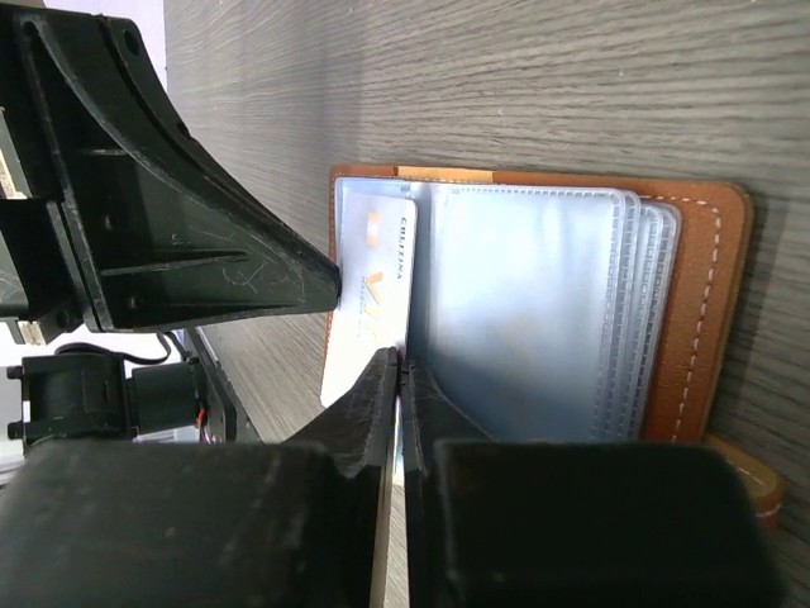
<question>how far left or right do the fingers have to go to be in line with the brown card holder at pixel (x=715, y=209)</question>
<answer>53 mm to the right</answer>
<question>how far left or right do the fingers have to go to be in line with the white credit card</question>
<answer>8 mm to the left</answer>
